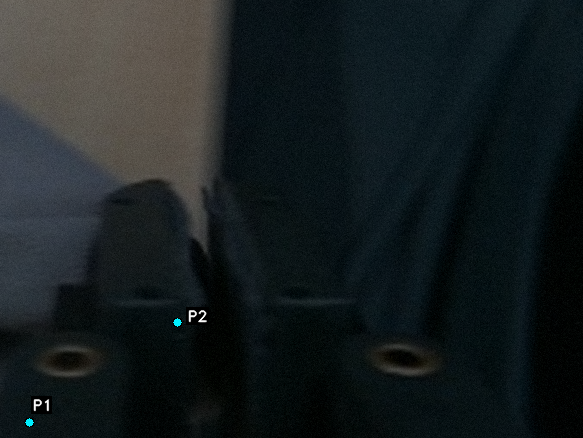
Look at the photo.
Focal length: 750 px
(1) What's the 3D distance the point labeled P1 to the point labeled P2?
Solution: 0.9 inches
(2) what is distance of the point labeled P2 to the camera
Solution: 3.3 inches
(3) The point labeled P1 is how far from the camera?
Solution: 2.5 inches
